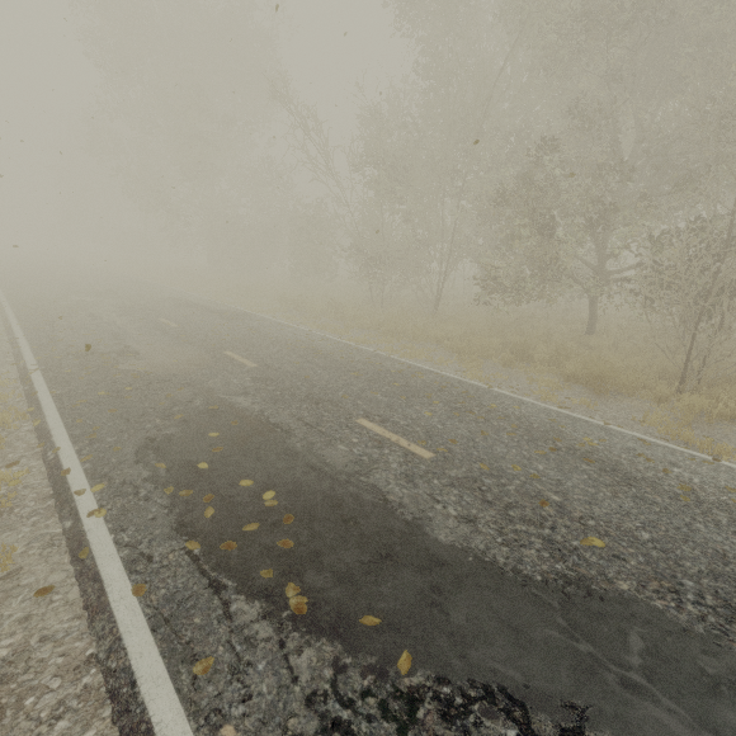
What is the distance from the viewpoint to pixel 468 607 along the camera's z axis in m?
3.21

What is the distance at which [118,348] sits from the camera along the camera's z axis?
32.5 feet

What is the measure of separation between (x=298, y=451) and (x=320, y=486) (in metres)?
0.88

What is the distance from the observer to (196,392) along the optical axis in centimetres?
732

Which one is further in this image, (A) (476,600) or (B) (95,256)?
(B) (95,256)

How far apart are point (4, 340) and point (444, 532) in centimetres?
1271

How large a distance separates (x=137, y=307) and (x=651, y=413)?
53.5ft

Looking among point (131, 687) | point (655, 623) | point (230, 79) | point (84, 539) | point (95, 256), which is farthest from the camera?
point (95, 256)

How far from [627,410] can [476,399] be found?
128 inches

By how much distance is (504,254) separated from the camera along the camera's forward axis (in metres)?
15.9

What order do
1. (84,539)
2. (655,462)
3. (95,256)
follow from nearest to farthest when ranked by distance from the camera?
(84,539) < (655,462) < (95,256)

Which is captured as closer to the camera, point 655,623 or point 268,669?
point 268,669

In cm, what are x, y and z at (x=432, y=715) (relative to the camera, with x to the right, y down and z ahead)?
(39, 214, 248)

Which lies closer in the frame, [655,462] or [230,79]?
[655,462]

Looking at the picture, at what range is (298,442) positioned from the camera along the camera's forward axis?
5.69 meters

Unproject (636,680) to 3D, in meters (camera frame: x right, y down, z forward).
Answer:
(1.79, 2.09, 2.70)

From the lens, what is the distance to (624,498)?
15.7 feet

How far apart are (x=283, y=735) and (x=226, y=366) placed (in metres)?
7.34

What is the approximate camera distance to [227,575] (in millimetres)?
3456

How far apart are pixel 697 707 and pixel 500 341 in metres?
11.1

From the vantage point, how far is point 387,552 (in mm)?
3739

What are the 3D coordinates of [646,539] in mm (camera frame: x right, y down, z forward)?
(2789, 1726, 4058)

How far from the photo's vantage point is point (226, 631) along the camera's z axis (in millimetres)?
2976
